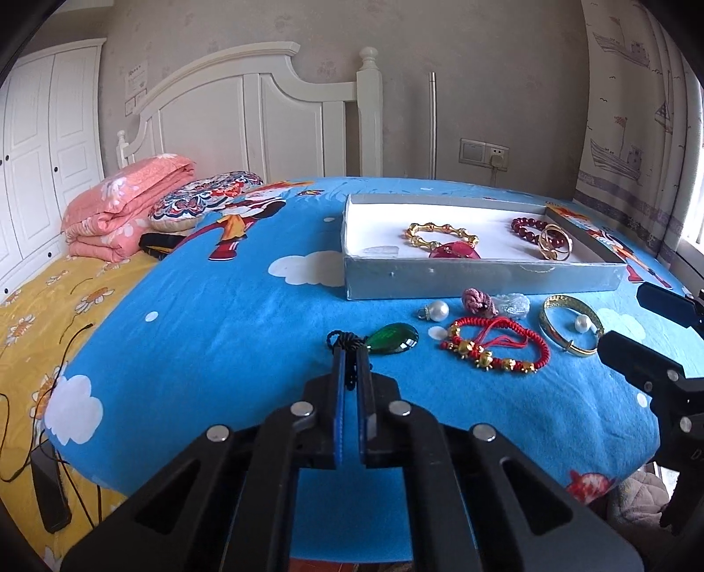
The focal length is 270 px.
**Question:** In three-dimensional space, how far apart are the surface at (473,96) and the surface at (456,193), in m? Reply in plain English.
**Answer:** The distance is about 0.533 m.

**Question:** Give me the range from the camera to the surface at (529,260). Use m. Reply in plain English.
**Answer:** Looks like 0.168 m.

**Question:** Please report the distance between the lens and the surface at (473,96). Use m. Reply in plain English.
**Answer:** About 0.650 m from the camera.

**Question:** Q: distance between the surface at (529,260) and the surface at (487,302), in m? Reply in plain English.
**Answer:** Roughly 0.052 m in a straight line.

